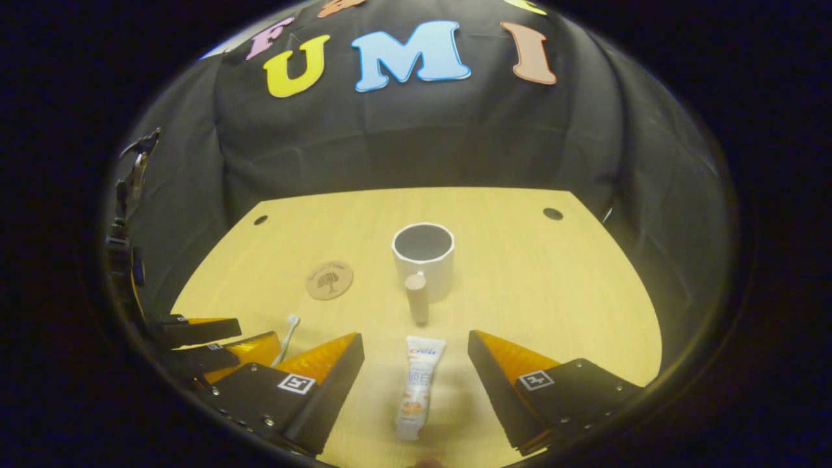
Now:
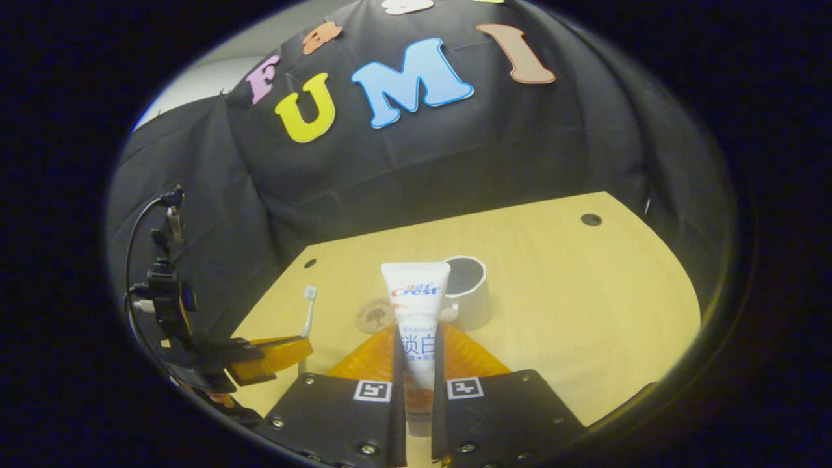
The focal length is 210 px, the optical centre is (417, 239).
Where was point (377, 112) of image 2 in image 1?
[365, 77]
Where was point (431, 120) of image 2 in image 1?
[417, 93]
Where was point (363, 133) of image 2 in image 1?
[344, 94]
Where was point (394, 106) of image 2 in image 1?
[385, 73]
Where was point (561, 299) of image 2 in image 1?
[519, 280]
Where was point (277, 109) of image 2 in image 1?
[266, 64]
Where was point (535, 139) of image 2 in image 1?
[516, 130]
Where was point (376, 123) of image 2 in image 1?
[360, 87]
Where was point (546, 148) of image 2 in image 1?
[524, 141]
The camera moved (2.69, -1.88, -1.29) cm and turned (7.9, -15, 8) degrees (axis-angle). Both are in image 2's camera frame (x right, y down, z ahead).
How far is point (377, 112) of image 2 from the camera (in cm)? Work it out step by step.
In image 1: (365, 77)
Lens distortion: too large to triangulate
Estimated depth ≈ 56.4 cm
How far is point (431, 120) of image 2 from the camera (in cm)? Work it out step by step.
In image 1: (417, 93)
Lens distortion: too large to triangulate
Estimated depth ≈ 53.0 cm
